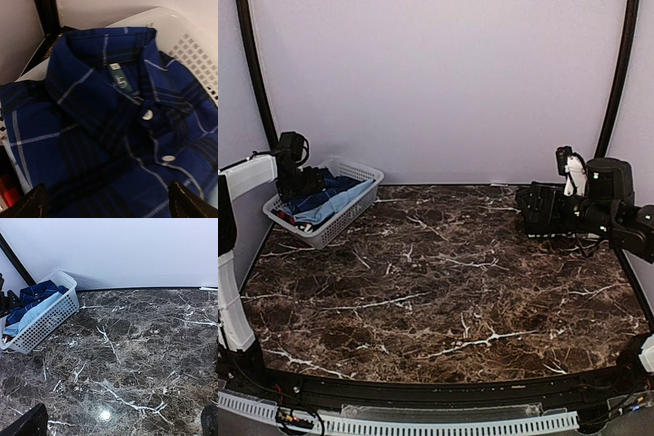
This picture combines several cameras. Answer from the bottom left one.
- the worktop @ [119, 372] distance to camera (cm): 42.8
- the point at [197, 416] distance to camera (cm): 28.8
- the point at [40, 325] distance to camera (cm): 57.5
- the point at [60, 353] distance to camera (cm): 55.3
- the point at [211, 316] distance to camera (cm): 41.5
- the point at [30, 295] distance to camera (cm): 72.8
